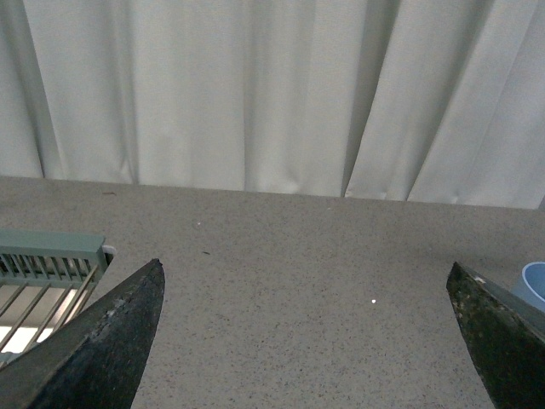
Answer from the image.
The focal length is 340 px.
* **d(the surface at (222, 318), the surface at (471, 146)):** 515 millimetres
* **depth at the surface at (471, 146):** 599 millimetres
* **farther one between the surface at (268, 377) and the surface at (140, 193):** the surface at (140, 193)
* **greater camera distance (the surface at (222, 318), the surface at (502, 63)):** the surface at (502, 63)
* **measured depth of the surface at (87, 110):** 588 millimetres
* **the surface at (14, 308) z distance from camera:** 471 millimetres
